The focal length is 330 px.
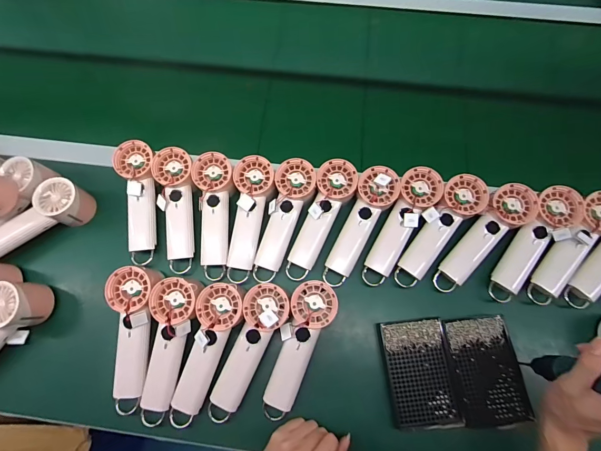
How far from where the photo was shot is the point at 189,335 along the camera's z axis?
46.0 cm

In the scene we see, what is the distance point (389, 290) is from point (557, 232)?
0.259 m

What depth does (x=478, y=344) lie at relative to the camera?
1.516 ft

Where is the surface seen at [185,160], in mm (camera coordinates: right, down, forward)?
(-184, -104, 526)

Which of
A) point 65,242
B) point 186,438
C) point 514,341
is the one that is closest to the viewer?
point 186,438

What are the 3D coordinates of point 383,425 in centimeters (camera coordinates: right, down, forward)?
(11.5, 27.5, 45.1)

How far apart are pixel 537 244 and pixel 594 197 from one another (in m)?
0.119

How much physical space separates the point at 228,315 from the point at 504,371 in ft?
1.275

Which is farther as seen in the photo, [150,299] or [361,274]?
[361,274]

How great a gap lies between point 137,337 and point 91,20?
94.3 centimetres

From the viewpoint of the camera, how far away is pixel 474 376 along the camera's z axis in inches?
17.83

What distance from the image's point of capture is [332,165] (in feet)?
1.682

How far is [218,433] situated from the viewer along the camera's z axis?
1.434 ft

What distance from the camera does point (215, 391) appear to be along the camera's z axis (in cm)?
44.6

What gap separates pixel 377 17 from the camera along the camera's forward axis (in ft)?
2.356

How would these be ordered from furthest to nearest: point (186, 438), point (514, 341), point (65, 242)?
point (65, 242), point (514, 341), point (186, 438)

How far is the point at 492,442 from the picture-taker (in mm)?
423

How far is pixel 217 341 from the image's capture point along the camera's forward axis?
45.0cm

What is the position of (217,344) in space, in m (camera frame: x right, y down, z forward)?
(-0.114, 0.163, 0.450)

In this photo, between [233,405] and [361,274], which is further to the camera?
[361,274]

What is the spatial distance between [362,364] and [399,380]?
55mm

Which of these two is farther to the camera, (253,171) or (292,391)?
(253,171)

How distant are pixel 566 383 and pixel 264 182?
1.434 ft
